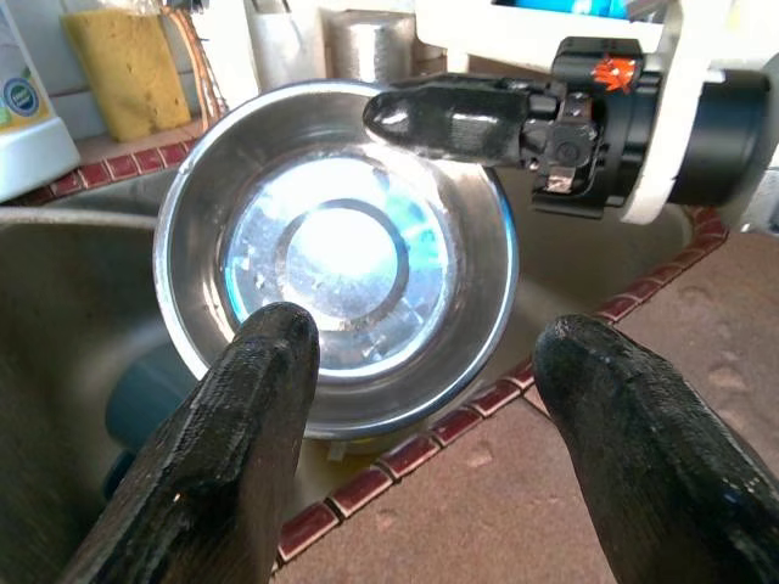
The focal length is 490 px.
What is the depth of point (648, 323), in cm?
21.0
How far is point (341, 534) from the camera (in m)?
0.142
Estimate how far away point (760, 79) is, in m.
0.158
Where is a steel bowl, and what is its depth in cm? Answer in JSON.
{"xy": [293, 209], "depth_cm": 23.2}
